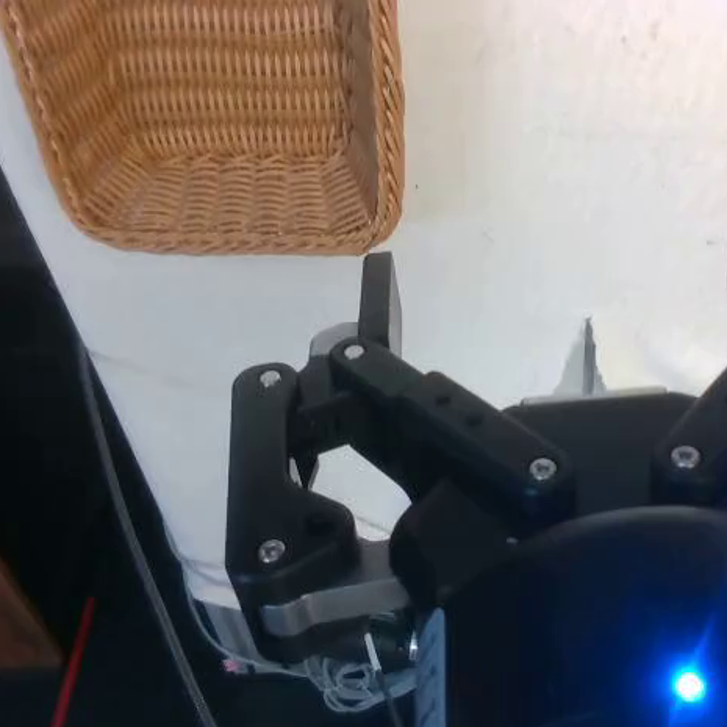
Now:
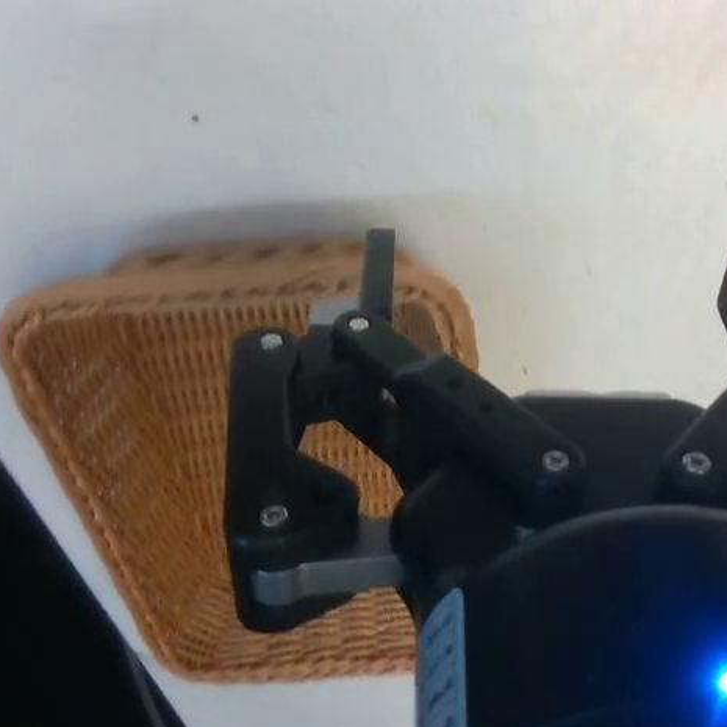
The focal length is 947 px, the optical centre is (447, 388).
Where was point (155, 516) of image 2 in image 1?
[66, 30]
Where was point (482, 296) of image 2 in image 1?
out of view
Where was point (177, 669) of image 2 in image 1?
[83, 222]
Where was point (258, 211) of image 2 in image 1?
out of view
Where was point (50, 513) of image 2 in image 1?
out of view
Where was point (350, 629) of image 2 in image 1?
[263, 213]
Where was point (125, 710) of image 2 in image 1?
[55, 484]
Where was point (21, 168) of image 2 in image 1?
out of view
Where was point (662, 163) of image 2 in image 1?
out of view
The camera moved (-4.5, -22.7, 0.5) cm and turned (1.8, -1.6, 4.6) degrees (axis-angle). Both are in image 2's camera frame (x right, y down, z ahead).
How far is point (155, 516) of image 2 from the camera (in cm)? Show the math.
Same point in image 1: (66, 30)
Lens distortion: small
With the camera's turn undone = (66, 30) rotated by (-1.8, 1.6, -4.6) degrees = (75, 97)
Parallax in y = 97 − 516 = -419 px
Pixels from centre = 97 − 388 = -291 px
Depth = (focal length × move down − pixels from centre × move ahead) / parallax = (947 × (-22.7) − (-291) × 0.5) / (-419) = (-21496.9 − (-145.5)) / (-419) = -21351.4 / (-419) = 51.0 cm
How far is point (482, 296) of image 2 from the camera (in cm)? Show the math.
Same point in image 1: out of view, so can't triangulate
Estimated depth ≈ 46.2 cm
